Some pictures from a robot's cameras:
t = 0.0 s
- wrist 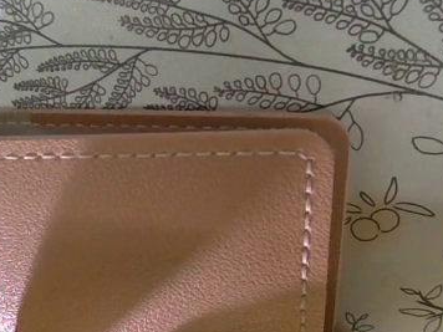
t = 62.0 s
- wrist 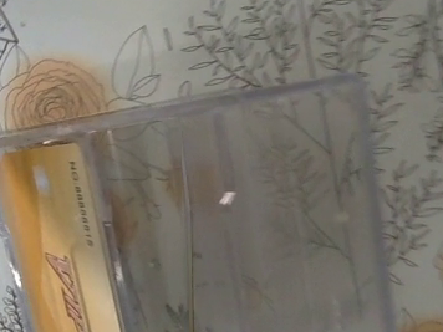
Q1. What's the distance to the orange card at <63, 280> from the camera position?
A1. 15.2 cm

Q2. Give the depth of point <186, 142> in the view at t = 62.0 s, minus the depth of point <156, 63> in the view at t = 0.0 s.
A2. 8.7 cm

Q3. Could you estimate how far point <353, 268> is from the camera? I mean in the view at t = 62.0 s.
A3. 18.4 cm

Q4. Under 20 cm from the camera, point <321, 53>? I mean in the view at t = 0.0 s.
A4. yep

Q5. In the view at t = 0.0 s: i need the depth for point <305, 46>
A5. 8.2 cm

